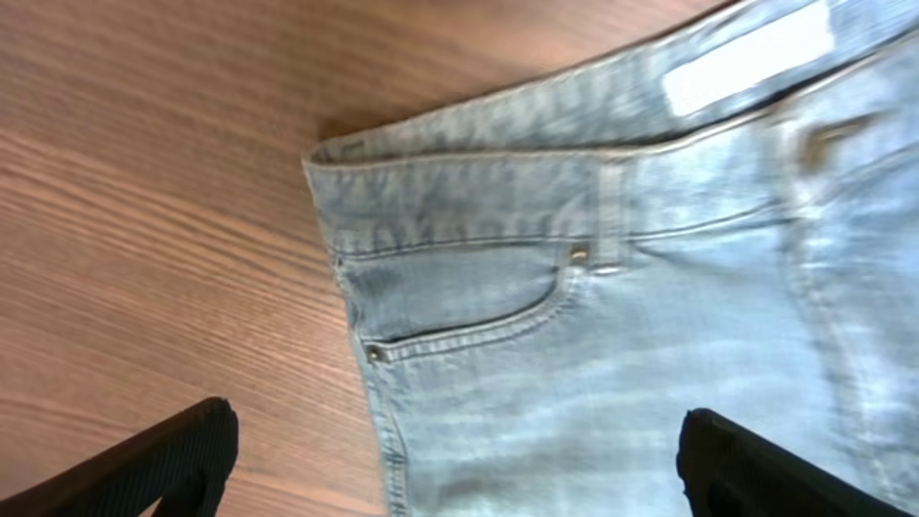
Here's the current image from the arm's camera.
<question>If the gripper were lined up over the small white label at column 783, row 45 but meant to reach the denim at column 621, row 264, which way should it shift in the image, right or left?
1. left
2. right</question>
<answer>1.</answer>
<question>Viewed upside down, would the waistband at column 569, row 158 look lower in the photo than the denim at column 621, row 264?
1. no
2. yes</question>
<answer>2.</answer>
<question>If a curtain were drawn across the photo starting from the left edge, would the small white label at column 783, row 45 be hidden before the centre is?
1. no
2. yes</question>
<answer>1.</answer>
